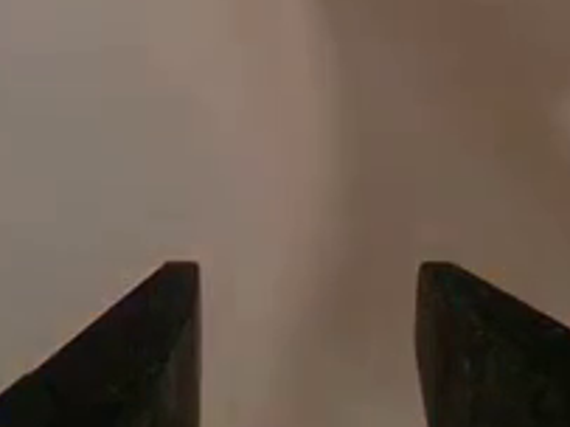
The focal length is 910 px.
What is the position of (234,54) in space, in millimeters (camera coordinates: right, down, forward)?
(-8, -24, 135)

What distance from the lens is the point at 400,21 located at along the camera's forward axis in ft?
0.473

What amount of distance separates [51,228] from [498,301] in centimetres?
6.7

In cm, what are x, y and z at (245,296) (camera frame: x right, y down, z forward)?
(-0.6, 1.2, 13.9)

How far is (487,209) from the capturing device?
15.0 centimetres

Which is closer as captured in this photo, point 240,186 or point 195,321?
point 195,321

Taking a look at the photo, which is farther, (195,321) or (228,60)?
(228,60)

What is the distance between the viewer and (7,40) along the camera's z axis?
0.129 meters

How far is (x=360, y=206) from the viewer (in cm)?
14.4

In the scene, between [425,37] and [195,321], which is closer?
[195,321]

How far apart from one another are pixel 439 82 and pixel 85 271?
63mm

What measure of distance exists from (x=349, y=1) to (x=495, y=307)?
66 millimetres

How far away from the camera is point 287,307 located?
142 millimetres

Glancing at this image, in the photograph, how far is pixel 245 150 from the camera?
13.6cm

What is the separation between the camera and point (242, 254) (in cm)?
13.8

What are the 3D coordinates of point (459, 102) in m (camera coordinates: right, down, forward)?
(0.028, -0.018, 0.147)

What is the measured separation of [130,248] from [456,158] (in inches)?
2.13

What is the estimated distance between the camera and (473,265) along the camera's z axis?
0.150 metres

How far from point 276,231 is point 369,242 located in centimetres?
1.6

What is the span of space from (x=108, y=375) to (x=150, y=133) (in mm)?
63

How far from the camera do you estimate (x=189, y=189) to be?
0.440 ft
